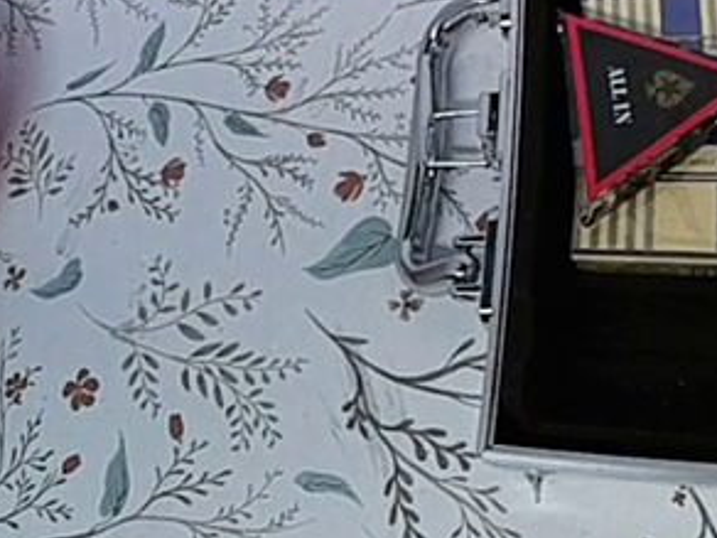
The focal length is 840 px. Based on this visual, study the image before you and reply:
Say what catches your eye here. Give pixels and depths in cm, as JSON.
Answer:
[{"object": "triangle marker", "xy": [642, 77], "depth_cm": 22.4}]

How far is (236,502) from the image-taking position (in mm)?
271

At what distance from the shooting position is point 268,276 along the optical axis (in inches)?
11.59

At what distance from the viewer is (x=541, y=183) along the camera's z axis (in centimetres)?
22.9

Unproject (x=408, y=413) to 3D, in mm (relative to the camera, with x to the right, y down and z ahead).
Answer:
(16, 45, 260)

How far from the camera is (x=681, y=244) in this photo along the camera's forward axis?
21.6 centimetres

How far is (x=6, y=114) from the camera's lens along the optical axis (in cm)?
37.9

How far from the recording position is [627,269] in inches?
8.85

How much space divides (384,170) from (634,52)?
99mm

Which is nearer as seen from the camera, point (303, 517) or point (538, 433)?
point (538, 433)

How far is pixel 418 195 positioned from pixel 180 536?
14.1 centimetres

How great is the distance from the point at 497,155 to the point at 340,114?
2.54 inches

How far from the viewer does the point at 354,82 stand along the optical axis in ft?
1.008

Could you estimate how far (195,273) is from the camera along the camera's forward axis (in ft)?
1.006

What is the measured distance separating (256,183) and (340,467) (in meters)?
0.111

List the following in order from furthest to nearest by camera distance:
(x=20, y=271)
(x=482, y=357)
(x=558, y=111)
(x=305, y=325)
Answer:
(x=20, y=271)
(x=305, y=325)
(x=482, y=357)
(x=558, y=111)

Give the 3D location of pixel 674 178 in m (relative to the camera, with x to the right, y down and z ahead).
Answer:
(0.088, -0.025, 0.223)

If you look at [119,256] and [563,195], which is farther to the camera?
[119,256]
